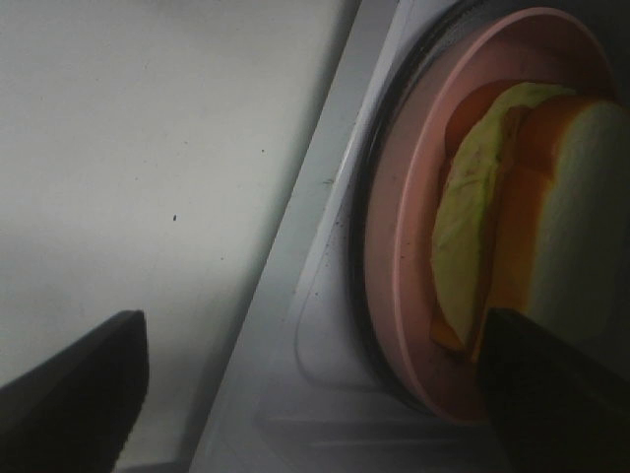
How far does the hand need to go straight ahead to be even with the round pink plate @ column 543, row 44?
Approx. 16.3 centimetres.
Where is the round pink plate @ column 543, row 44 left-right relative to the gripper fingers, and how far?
Roughly 12.0 centimetres to the right.
